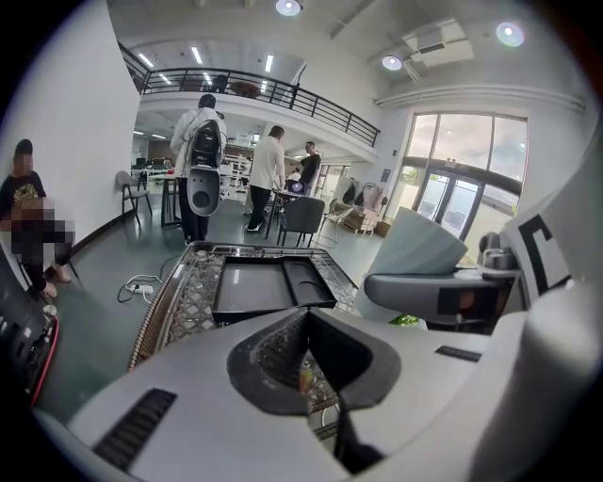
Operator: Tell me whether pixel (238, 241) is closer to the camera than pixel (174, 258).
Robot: no
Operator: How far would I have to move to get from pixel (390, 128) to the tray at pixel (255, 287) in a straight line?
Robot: 6.34m
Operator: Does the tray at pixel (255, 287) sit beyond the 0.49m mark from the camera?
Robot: no
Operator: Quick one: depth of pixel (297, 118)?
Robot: 3.20m
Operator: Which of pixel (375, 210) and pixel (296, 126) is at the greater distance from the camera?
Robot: pixel (375, 210)
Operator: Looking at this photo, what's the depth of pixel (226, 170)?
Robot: 3.55m
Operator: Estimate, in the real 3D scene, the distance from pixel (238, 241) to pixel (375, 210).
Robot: 4.12m
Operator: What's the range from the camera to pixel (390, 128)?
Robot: 3.83m
